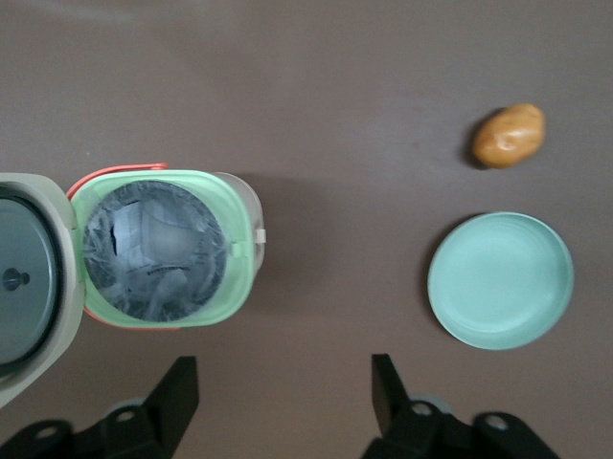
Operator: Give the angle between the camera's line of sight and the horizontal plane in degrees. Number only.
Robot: 81
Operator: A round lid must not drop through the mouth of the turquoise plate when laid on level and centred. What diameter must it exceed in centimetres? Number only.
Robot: 18.7
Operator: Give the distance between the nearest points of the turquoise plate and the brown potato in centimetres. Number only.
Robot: 6.4
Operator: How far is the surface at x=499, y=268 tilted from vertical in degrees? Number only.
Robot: 89
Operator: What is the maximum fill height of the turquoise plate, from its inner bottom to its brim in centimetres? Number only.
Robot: 1.5
